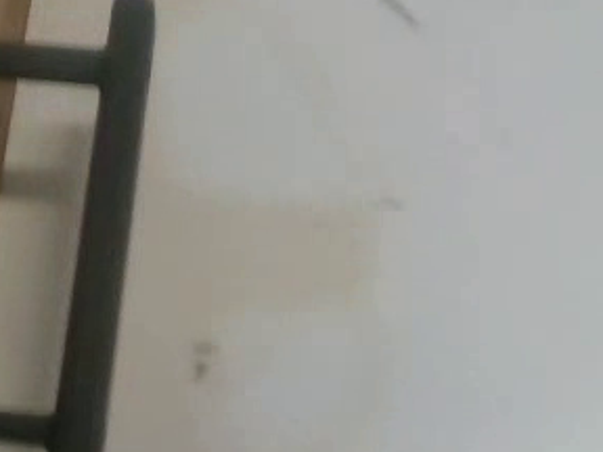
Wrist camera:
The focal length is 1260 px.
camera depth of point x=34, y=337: 44.4 cm
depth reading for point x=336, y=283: 46.0 cm
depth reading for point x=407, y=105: 49.2 cm
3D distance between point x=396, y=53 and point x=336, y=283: 10.1 cm
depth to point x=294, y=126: 48.6 cm
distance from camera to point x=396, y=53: 50.2 cm
